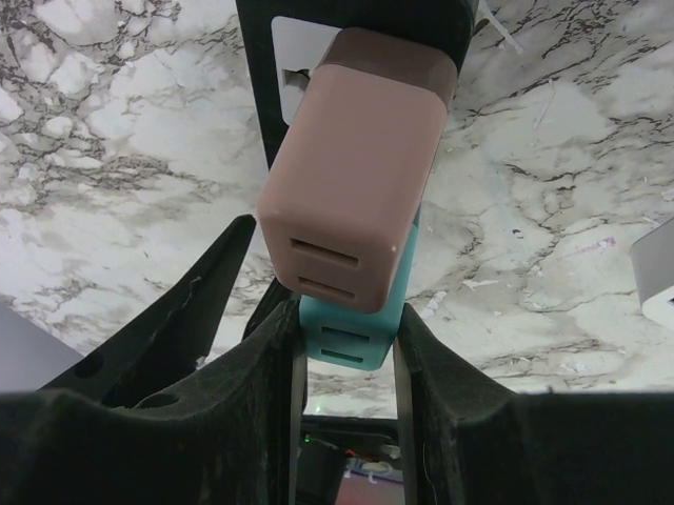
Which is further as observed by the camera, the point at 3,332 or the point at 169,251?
the point at 3,332

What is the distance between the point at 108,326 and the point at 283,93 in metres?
0.395

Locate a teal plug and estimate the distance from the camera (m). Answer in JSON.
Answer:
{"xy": [354, 326], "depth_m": 0.128}

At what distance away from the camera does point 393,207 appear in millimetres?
83

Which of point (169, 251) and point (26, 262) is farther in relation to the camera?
point (26, 262)

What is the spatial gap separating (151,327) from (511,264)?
0.530ft

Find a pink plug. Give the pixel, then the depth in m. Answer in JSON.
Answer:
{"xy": [354, 179], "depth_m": 0.084}

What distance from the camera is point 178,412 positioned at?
0.212 ft

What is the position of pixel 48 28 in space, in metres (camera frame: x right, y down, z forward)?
(-0.121, -0.095, 0.200)

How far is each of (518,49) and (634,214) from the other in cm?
8.5

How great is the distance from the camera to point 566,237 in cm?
19.5

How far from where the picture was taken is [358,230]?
8.1 cm

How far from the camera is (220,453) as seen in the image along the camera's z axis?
0.223 feet

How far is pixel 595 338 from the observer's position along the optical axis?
0.240 metres

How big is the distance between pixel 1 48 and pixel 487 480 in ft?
0.873

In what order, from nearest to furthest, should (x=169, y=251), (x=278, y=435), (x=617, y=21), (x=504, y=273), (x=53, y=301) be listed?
(x=278, y=435) → (x=617, y=21) → (x=504, y=273) → (x=169, y=251) → (x=53, y=301)

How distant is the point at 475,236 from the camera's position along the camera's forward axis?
0.697ft

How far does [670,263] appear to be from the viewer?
164 mm

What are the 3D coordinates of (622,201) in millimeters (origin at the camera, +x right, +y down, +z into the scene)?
(114, -20, 173)
